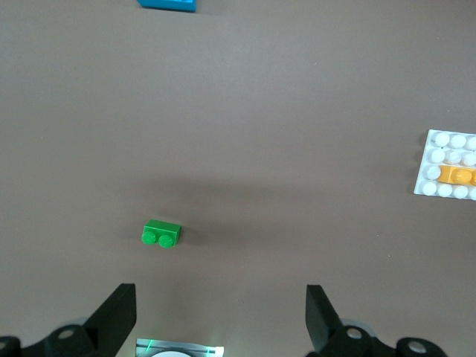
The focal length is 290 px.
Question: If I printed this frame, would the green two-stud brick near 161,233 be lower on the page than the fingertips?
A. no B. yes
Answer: A

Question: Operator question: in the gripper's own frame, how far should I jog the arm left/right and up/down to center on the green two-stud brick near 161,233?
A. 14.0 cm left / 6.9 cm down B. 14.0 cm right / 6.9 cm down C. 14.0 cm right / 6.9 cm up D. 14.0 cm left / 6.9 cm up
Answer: A

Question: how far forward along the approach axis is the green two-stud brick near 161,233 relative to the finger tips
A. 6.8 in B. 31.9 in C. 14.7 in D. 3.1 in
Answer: C

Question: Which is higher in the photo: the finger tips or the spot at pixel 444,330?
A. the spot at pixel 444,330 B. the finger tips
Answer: B

